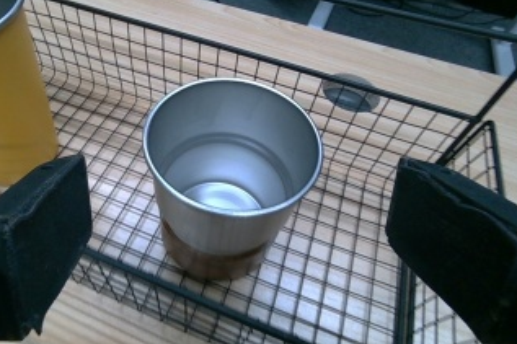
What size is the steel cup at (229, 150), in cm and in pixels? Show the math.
Real span ≈ 10.1 cm
Edge pixels: (165, 246), (271, 89)
Apparent span = √((271 - 165)² + (246 - 89)²) = 189 px
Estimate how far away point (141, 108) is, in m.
0.28
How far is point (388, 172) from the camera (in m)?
0.26
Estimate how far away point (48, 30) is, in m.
0.34
